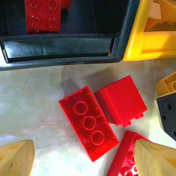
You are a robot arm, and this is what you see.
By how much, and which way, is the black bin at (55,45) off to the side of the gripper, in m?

0.025 meters left.

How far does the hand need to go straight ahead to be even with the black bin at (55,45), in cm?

5.8 centimeters.

